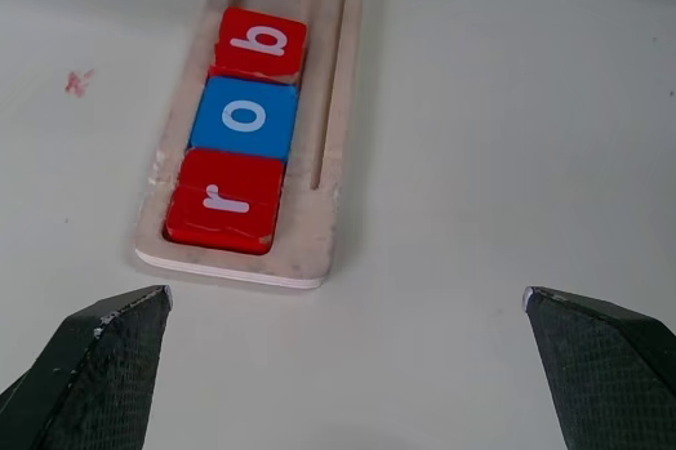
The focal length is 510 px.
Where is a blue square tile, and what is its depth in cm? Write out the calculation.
Pixel: (244, 116)
Opposite edges: (199, 109), (293, 124)
Apparent size = √((293 − 199)² + (124 − 109)²) = 95 px
Actual size ≈ 3.1 cm
Distance from the camera = focal length × actual size ÷ apparent size = 510 × 3.1 ÷ 95 = 16.6 cm
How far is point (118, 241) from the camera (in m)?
0.150
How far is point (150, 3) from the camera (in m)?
0.194
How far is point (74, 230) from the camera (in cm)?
15.0
